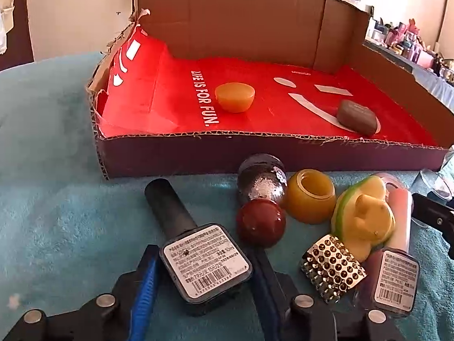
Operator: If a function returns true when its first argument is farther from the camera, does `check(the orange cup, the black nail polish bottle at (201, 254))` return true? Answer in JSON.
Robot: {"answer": "yes"}
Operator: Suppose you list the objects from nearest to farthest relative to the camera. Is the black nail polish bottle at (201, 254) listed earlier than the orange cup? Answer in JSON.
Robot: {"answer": "yes"}
